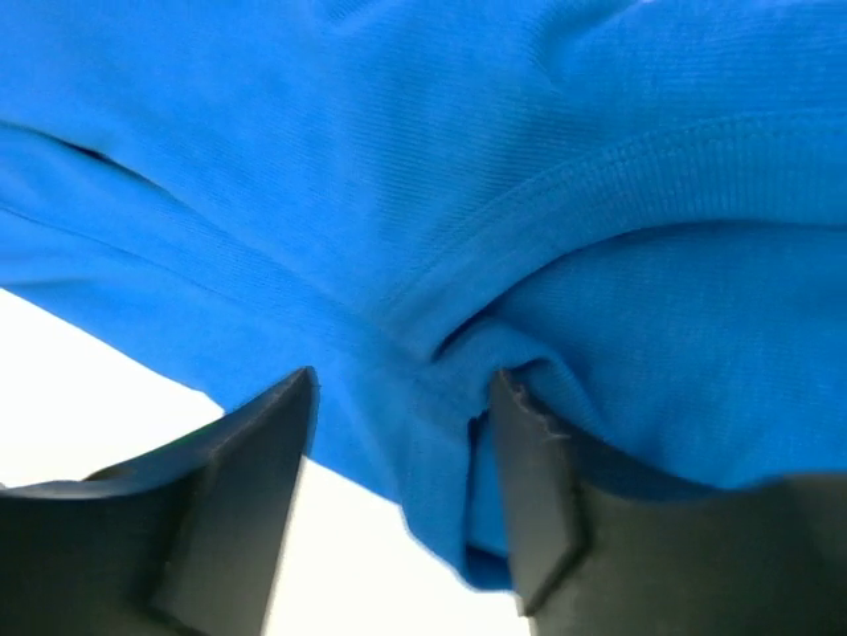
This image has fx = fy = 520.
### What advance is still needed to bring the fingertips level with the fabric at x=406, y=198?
0.048 m

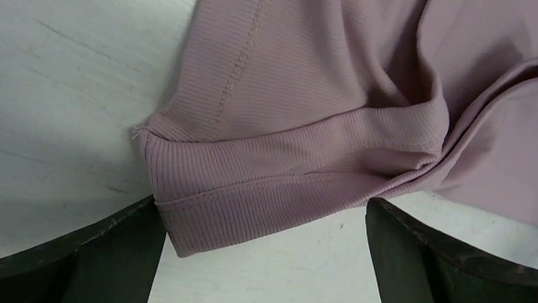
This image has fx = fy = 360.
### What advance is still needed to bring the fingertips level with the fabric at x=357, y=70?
0.047 m

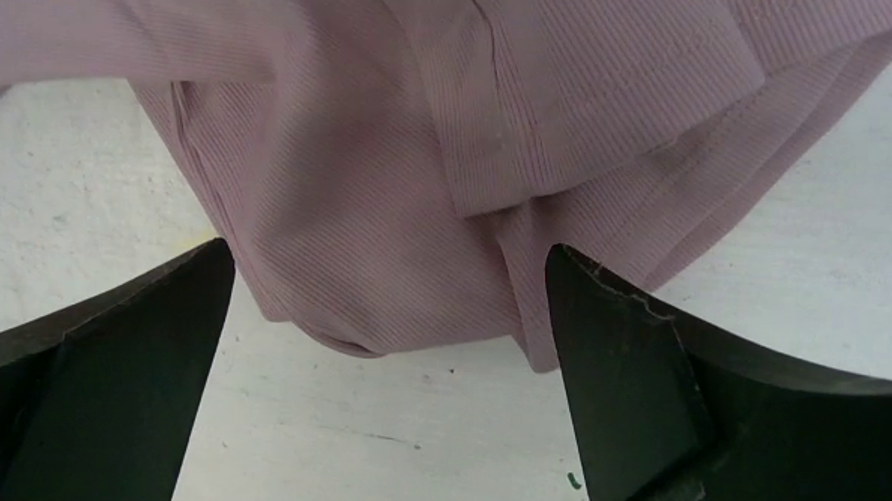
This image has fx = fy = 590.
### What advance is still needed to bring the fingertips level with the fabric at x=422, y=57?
0.058 m

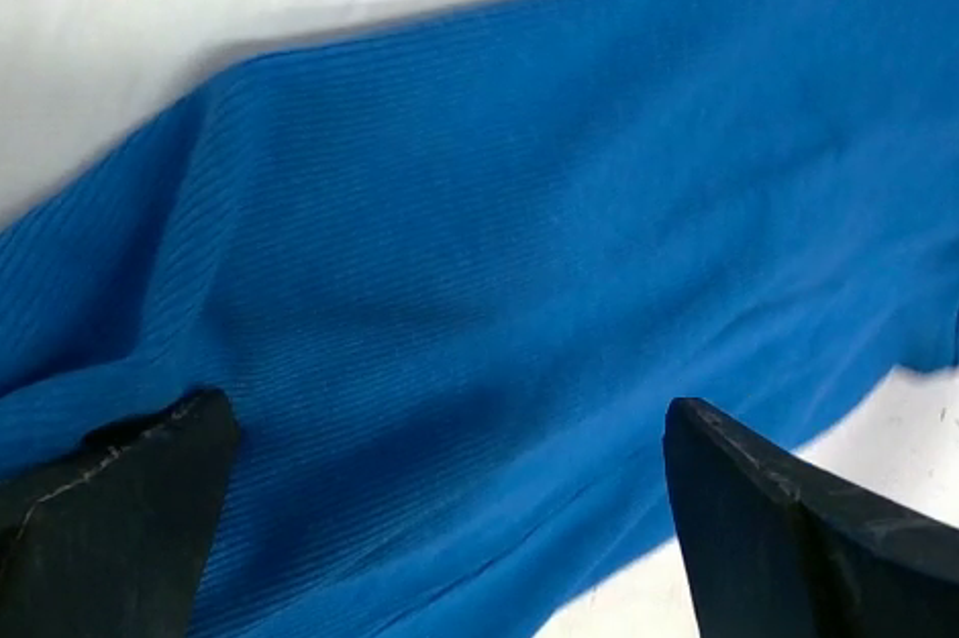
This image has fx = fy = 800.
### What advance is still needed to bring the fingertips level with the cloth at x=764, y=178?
0.086 m

